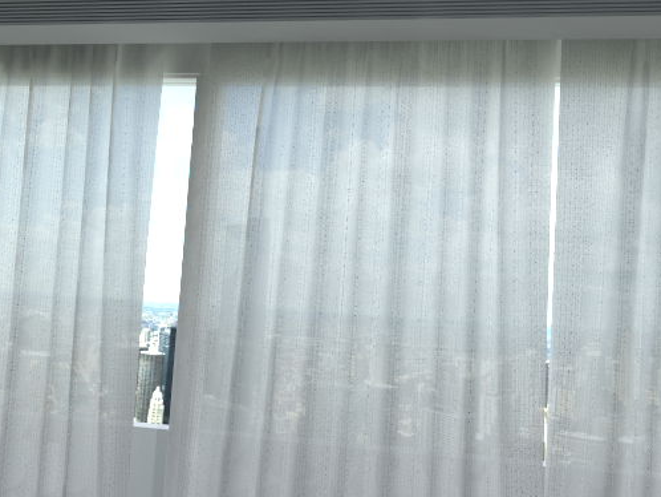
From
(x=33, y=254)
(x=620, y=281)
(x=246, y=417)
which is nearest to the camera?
(x=620, y=281)

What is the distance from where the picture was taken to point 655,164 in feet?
11.6

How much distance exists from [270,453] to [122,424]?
523mm

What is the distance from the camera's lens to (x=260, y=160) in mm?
3715

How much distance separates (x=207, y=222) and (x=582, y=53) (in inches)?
49.9

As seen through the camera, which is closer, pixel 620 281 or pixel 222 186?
pixel 620 281

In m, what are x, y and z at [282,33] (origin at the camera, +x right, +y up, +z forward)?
(-0.15, 0.67, 3.64)

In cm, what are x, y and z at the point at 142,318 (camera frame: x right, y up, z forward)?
(-64, -24, 395)

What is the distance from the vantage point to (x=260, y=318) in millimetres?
3717

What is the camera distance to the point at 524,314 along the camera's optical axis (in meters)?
3.55

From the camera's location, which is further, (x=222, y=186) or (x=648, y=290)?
(x=222, y=186)

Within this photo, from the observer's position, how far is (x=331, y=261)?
3660 millimetres

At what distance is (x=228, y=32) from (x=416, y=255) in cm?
91

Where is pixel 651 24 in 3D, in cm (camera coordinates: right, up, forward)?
(89, 63, 336)

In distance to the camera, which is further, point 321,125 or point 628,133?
point 321,125

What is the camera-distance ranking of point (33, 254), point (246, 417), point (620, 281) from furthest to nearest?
point (33, 254), point (246, 417), point (620, 281)

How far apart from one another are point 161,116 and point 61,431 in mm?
1124

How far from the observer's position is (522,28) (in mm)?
3460

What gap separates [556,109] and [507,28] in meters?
0.44

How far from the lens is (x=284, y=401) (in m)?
3.69

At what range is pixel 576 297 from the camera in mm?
3510

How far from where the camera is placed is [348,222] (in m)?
3.71

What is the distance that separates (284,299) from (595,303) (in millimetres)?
930
